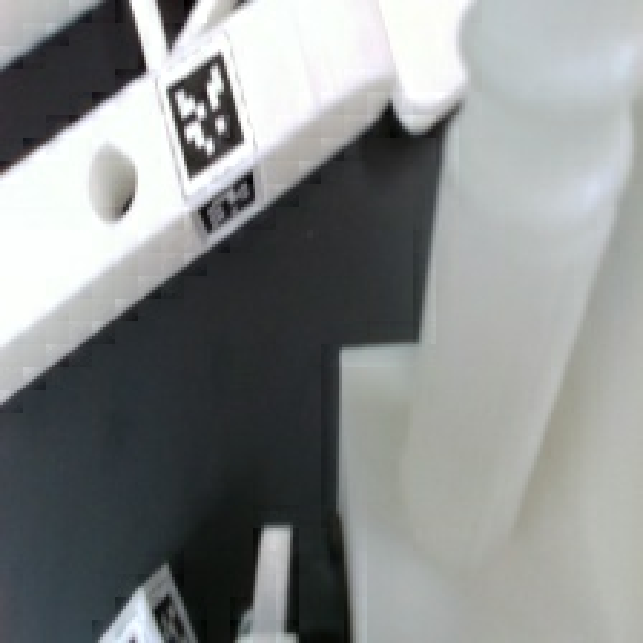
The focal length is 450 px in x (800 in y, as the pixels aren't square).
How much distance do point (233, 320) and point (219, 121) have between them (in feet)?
0.145

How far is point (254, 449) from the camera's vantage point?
17.2 centimetres

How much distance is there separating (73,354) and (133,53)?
0.071 m

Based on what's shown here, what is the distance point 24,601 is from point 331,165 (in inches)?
5.67

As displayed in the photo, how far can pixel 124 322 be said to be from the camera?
0.172 metres

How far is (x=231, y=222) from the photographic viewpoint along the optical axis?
6.83 inches

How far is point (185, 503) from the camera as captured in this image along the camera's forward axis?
16.8 cm

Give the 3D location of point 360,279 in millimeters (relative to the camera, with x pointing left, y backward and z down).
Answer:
(-14, -181, -8)

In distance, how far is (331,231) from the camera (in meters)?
0.182

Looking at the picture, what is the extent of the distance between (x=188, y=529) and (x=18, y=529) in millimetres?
59

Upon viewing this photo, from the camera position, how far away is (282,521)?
0.557ft

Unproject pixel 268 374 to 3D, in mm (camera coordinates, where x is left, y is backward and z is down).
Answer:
(22, -175, 13)

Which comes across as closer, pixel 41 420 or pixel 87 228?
pixel 87 228

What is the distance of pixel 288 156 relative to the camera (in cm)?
16.4

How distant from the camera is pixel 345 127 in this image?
17.5 centimetres

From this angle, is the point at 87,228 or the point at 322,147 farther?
the point at 322,147

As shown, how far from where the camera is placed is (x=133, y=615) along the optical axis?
0.135m

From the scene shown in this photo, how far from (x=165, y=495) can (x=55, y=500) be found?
0.125ft

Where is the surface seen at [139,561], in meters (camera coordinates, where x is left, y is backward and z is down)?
(0.067, -0.164, 0.050)

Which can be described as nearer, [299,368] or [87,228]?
[87,228]

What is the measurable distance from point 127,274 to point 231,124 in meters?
0.046
